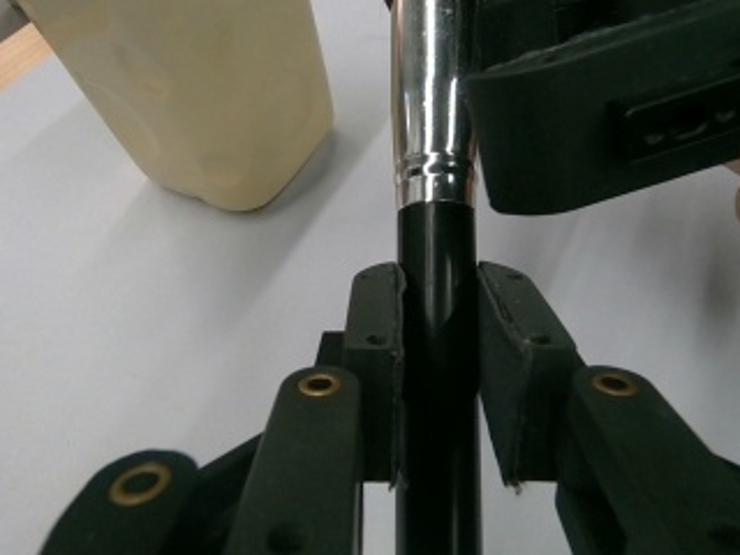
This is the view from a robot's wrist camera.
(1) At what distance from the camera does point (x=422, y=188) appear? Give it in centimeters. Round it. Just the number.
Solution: 9
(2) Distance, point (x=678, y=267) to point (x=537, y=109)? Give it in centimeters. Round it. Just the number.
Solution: 16
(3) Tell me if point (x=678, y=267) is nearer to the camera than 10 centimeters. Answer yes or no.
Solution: No.
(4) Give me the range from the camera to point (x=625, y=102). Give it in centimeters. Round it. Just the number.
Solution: 7
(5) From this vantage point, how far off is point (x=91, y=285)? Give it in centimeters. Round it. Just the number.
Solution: 23
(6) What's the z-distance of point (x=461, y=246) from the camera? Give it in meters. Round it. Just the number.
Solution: 0.09
